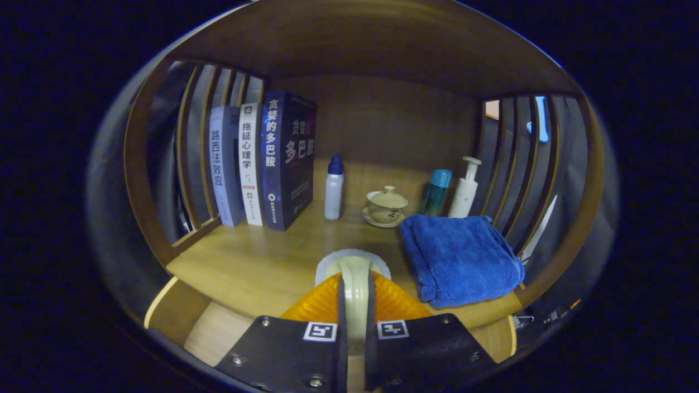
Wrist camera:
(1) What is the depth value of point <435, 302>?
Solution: 0.153 meters
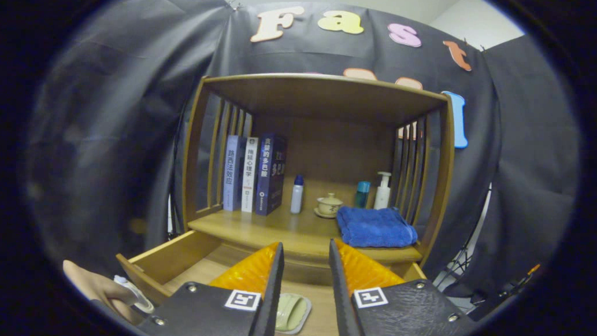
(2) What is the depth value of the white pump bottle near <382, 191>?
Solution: 0.552 meters
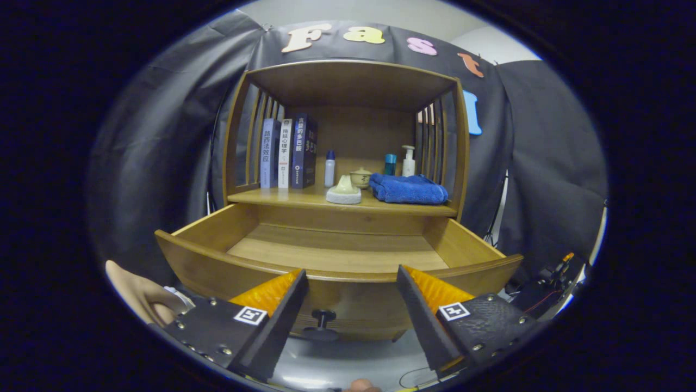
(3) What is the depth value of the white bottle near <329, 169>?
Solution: 0.579 meters
